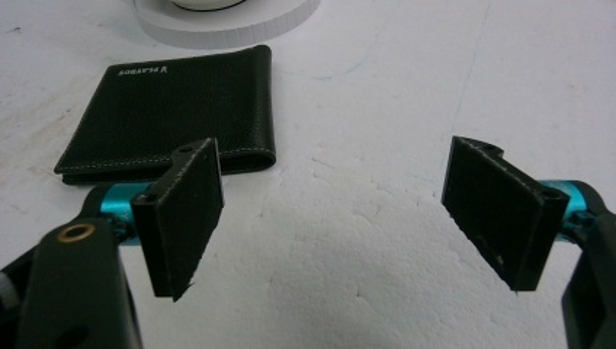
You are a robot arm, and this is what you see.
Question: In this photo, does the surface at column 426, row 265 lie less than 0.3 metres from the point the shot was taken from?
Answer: yes

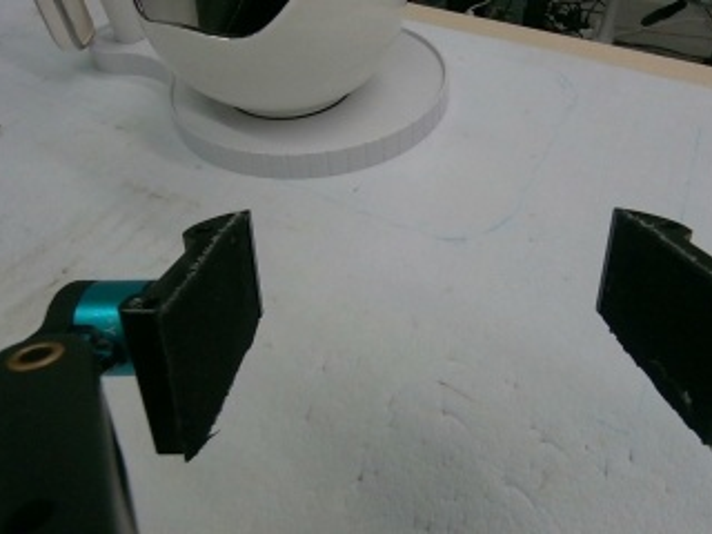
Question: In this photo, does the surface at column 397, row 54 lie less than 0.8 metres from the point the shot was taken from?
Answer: yes

